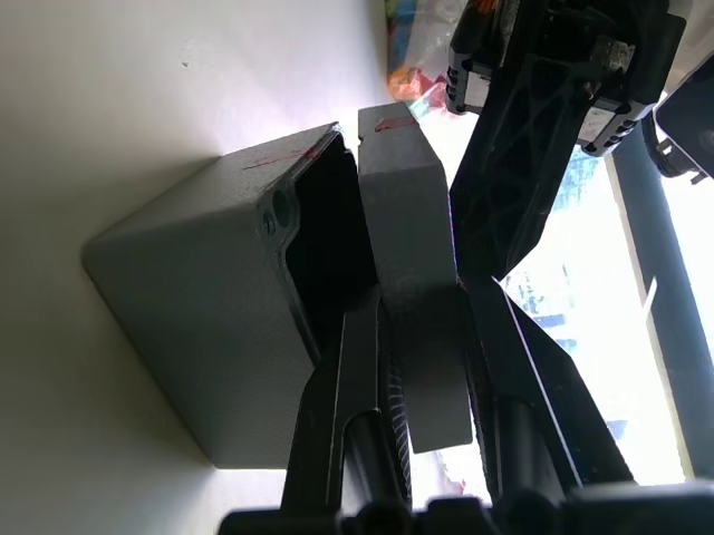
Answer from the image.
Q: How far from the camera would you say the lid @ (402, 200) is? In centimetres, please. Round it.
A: 8
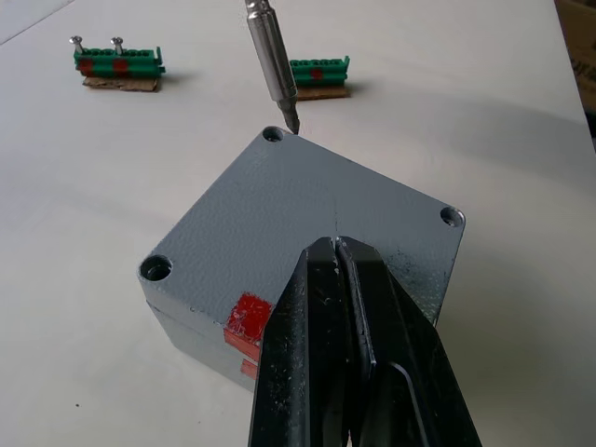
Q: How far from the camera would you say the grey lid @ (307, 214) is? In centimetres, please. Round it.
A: 11
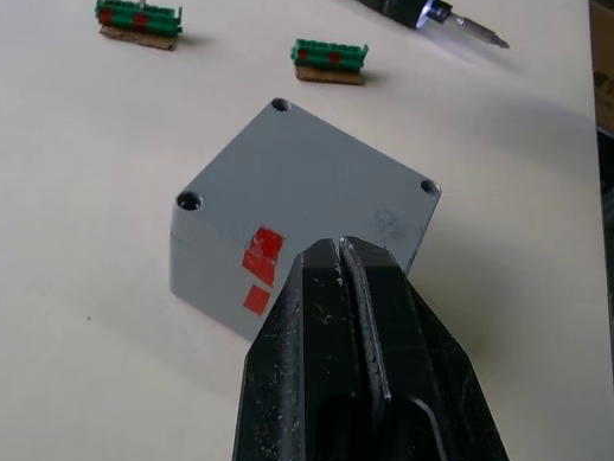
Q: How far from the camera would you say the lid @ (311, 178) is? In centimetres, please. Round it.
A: 17
